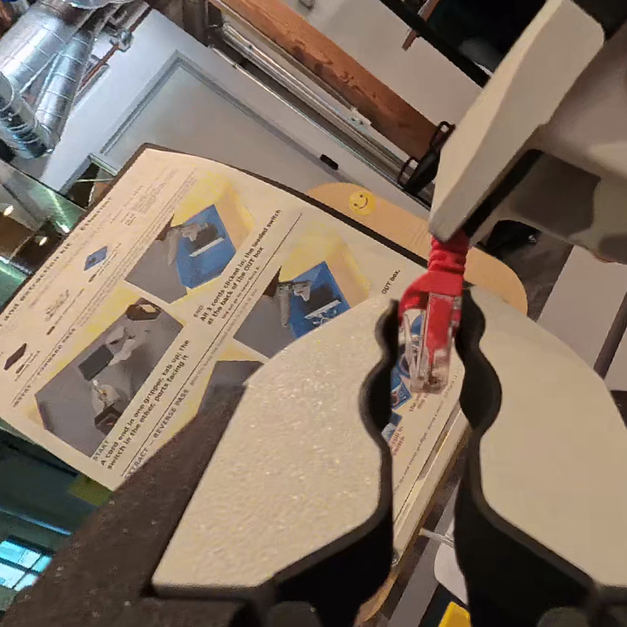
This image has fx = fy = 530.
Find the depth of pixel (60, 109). 352.7 cm
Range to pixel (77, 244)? 58.7 cm
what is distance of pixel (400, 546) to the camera 38.2 cm
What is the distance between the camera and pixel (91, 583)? 6.9 cm
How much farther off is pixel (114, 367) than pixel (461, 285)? 36.2 cm
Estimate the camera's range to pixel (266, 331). 46.6 cm
